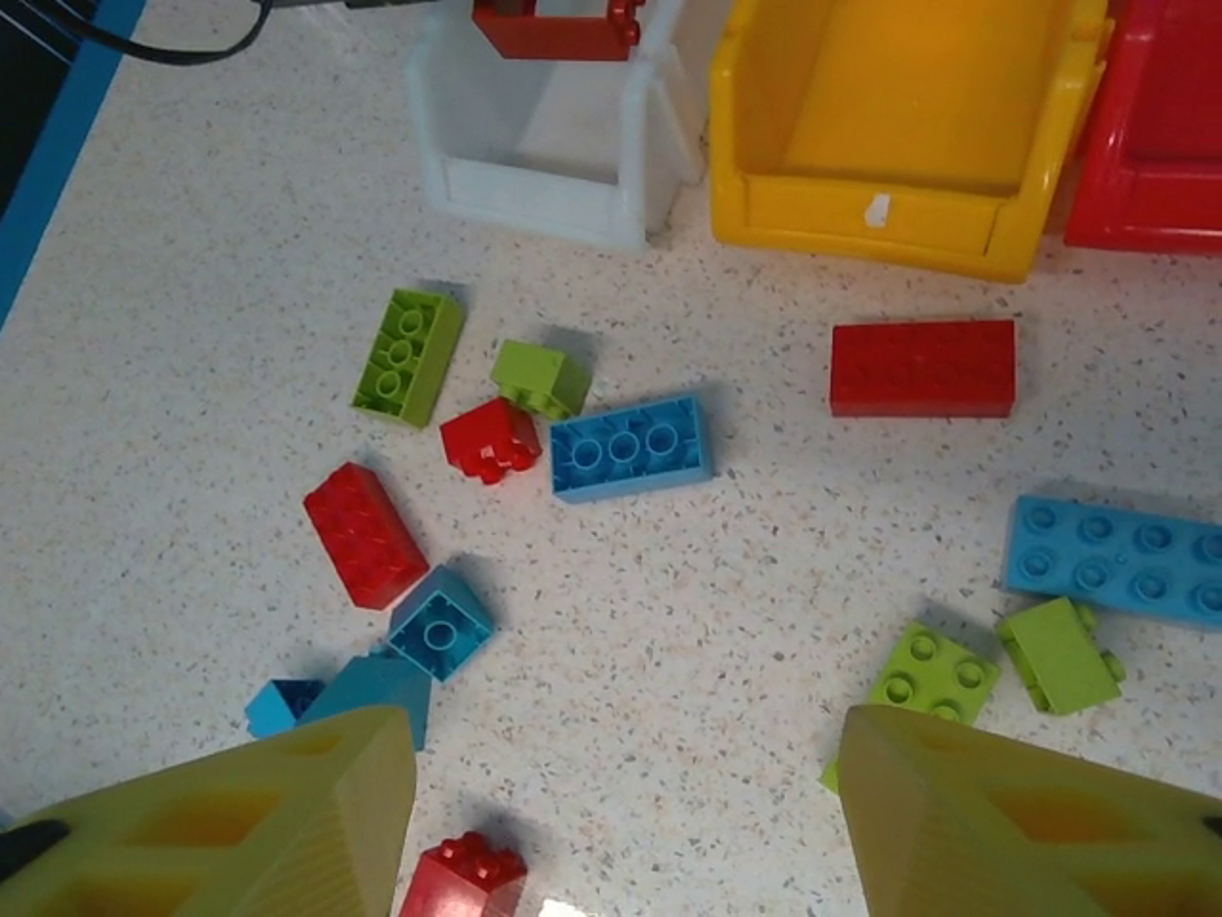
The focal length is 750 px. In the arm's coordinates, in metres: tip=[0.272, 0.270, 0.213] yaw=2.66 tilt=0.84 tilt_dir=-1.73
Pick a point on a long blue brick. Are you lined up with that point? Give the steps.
Long blue brick: at (1117, 558)
Where the gripper would land if lowered vertically: (806, 723)
Error right in the image: about 0.104 m
Error up in the image: about 0.049 m
Image right, in the arm's axes = (cos(yaw), sin(yaw)) = (cos(2.66), sin(2.66)) = (-0.886, 0.463)
Image up, in the arm's axes = (-sin(yaw), cos(yaw)) = (-0.463, -0.886)
Move = error right * image right + error up * image up = 0.104 * (-0.886, 0.463) + 0.049 * (-0.463, -0.886) = (-0.115, 0.005) m
New position = tip + move = (0.272, 0.270) + (-0.115, 0.005) = (0.157, 0.275) m
Distance to move = sqrt((-0.115)^2 + 0.005^2) = 0.115 m
Lined up (within 0.02 m)? 0.115 >= 0.02, so no
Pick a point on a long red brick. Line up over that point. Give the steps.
Long red brick: at (925, 367)
Where the gripper would land if lowered vertically: (806, 723)
Error right in the image: about 0.056 m
Error up in the image: about 0.124 m
Image right, in the arm's axes = (cos(yaw), sin(yaw)) = (cos(2.66), sin(2.66)) = (-0.886, 0.463)
Image up, in the arm's axes = (-sin(yaw), cos(yaw)) = (-0.463, -0.886)
Move = error right * image right + error up * image up = 0.056 * (-0.886, 0.463) + 0.124 * (-0.463, -0.886) = (-0.107, -0.084) m
New position = tip + move = (0.272, 0.270) + (-0.107, -0.084) = (0.165, 0.186) m
Distance to move = sqrt((-0.107)^2 + (-0.084)^2) = 0.136 m
Lined up to begin with (within 0.02 m)? 0.136 >= 0.02, so no
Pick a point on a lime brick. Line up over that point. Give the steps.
Lime brick: at (407, 356)
Where the gripper would land if lowered vertically: (806, 723)
Error right in the image: about -0.173 m
Error up in the image: about 0.171 m
Image right, in the arm's axes = (cos(yaw), sin(yaw)) = (cos(2.66), sin(2.66)) = (-0.886, 0.463)
Image up, in the arm's axes = (-sin(yaw), cos(yaw)) = (-0.463, -0.886)
Move = error right * image right + error up * image up = -0.173 * (-0.886, 0.463) + 0.171 * (-0.463, -0.886) = (0.074, -0.232) m
New position = tip + move = (0.272, 0.270) + (0.074, -0.232) = (0.346, 0.038) m
Distance to move = sqrt(0.074^2 + (-0.232)^2) = 0.244 m
Lined up to begin with (within 0.02 m)? 0.244 >= 0.02, so no
